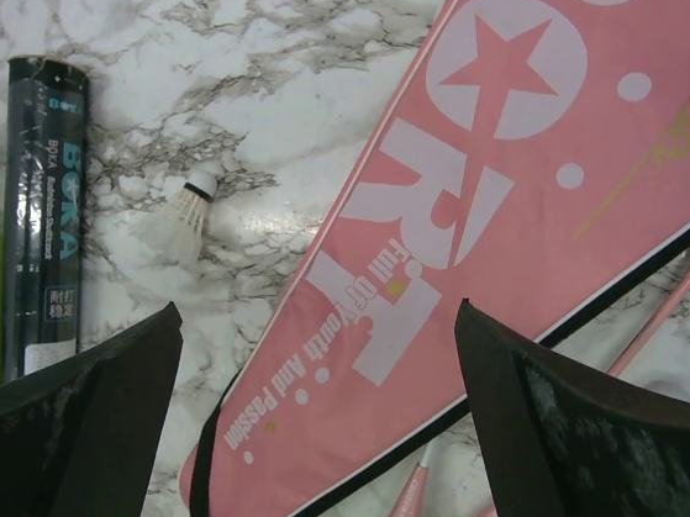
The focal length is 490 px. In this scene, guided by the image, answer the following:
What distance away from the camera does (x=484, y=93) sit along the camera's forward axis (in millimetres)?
322

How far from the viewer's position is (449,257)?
1.096 ft

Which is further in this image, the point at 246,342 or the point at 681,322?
the point at 246,342

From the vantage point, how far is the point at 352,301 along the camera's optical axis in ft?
1.19

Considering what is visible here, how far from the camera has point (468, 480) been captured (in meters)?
0.36

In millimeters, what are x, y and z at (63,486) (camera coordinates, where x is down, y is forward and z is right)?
(41, 85, -50)

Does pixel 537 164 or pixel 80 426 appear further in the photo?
pixel 537 164

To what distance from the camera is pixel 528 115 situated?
311 millimetres

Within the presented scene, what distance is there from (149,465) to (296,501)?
286 mm

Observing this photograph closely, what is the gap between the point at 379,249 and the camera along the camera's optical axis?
0.36 metres

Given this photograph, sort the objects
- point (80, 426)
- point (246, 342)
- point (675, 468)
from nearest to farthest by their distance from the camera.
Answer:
point (675, 468), point (80, 426), point (246, 342)

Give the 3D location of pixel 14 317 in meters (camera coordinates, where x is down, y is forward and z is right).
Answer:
(0.057, 0.453, -0.316)

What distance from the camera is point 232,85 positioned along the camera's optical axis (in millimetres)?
440

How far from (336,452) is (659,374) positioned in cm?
22.8

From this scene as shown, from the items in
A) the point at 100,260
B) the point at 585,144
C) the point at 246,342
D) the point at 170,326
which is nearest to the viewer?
the point at 170,326

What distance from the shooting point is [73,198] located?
0.48m

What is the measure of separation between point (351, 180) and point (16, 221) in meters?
0.33

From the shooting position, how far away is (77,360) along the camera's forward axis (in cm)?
10.2

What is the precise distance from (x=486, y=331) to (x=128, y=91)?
0.48m

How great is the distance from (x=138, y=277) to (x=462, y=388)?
0.33m

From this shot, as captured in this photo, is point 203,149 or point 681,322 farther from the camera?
point 203,149

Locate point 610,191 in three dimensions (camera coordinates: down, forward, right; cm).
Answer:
(-4.0, 29.4, 16.1)

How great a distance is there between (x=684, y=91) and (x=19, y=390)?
13.47 inches
